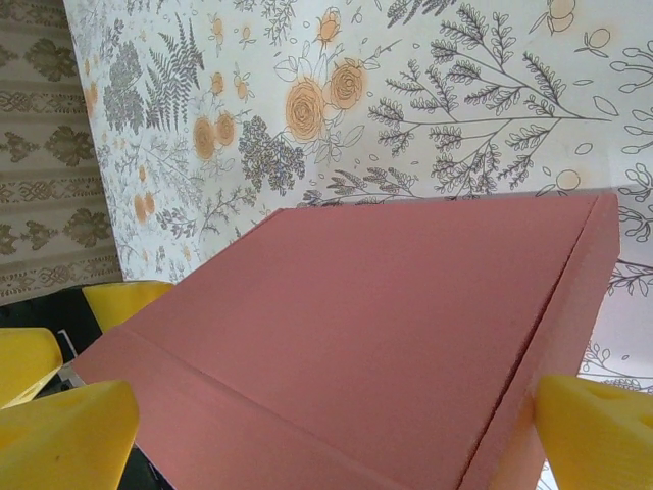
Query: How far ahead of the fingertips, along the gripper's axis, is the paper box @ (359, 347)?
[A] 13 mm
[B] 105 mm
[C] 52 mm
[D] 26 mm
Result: D
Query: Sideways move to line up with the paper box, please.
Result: Right by 8 mm.
